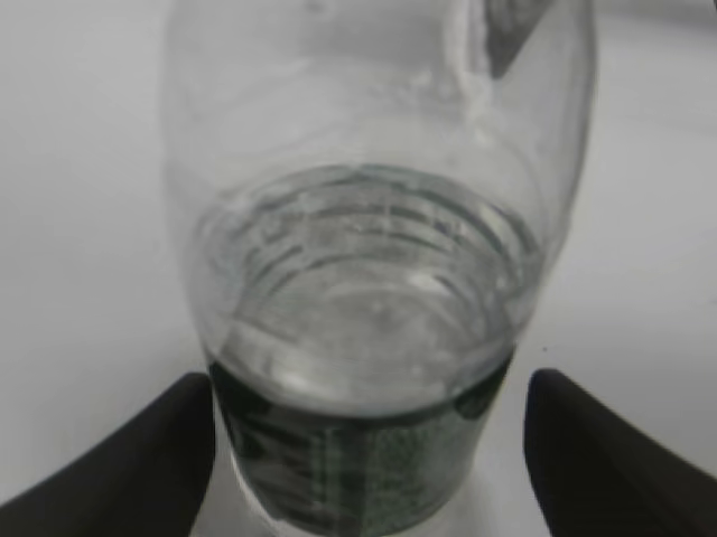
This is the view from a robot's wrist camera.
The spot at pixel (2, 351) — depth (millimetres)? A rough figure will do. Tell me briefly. Somewhere near 147 mm.
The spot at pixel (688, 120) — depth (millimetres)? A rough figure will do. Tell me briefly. Somewhere near 267 mm.
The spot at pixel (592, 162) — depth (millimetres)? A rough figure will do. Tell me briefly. Somewhere near 233 mm.
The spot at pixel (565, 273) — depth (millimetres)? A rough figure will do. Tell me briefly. Somewhere near 187 mm.
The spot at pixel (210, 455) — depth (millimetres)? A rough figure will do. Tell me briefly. Somewhere near 114 mm.
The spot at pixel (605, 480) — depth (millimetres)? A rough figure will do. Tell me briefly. Somewhere near 85 mm.
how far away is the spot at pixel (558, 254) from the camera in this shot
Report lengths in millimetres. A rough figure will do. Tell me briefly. About 193 mm.
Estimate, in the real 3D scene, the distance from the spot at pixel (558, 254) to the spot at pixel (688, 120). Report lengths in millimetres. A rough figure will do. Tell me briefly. 132 mm
